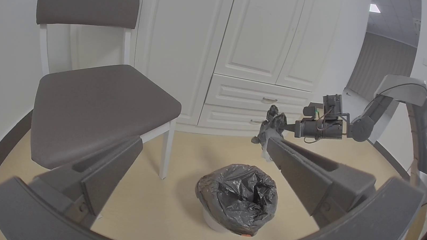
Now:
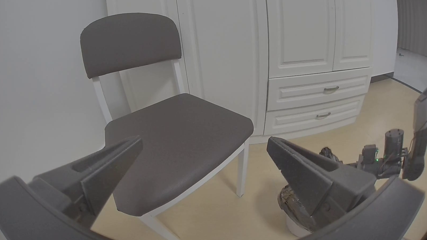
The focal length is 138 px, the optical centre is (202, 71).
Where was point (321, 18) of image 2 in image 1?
[279, 35]
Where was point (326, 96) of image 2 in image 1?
[263, 105]
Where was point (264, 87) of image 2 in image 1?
[206, 80]
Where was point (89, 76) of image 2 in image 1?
[37, 21]
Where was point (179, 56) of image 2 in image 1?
[133, 27]
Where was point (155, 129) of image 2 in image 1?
[86, 91]
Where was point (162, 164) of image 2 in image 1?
[82, 124]
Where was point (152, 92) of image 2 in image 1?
[97, 57]
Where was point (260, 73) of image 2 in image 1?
[206, 66]
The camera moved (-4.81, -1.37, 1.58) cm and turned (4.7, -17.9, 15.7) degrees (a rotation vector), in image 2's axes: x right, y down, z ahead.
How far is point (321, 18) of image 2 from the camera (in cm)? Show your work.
Same point in image 1: (279, 35)
Lens distortion: too large to triangulate
Estimated depth ≈ 52.5 cm
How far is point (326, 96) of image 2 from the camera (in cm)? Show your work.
Same point in image 1: (263, 105)
Lens distortion: too large to triangulate
Estimated depth ≈ 62.0 cm
